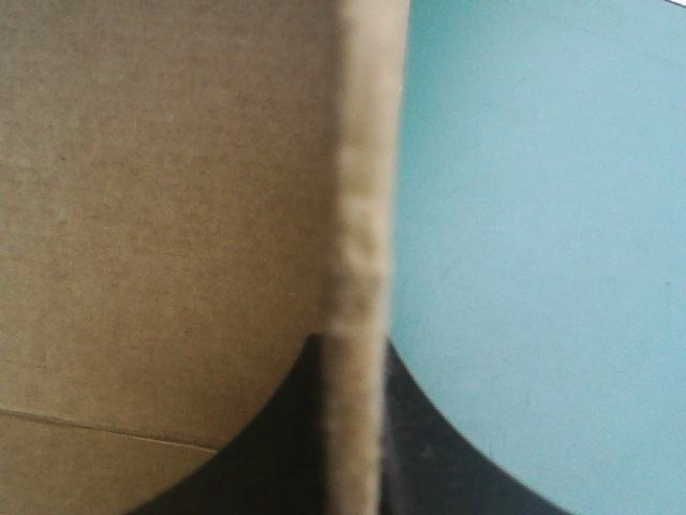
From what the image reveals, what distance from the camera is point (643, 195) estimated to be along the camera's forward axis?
1.197 feet

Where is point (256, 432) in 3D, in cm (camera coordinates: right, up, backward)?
(-1.3, -3.0, -7.9)

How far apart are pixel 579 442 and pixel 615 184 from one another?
0.568 feet

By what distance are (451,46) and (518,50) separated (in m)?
0.051

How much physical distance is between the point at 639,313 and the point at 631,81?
17.4 centimetres

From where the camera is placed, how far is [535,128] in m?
0.389

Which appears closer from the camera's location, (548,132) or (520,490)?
(520,490)

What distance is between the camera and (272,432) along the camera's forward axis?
3.11 inches

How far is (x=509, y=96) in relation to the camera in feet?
1.312

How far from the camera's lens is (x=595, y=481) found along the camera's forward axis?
1.029ft

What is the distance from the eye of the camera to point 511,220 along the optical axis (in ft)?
1.209

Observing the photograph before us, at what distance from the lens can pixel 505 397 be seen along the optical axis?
33.3cm

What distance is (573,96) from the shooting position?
15.55 inches

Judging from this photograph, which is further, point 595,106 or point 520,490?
point 595,106

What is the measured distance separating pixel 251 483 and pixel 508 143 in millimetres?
361

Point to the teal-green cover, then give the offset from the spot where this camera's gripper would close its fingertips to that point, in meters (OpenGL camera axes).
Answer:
(536, 214), offset (0.133, 0.045, -0.246)

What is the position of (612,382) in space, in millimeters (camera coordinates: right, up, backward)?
(167, -92, -330)
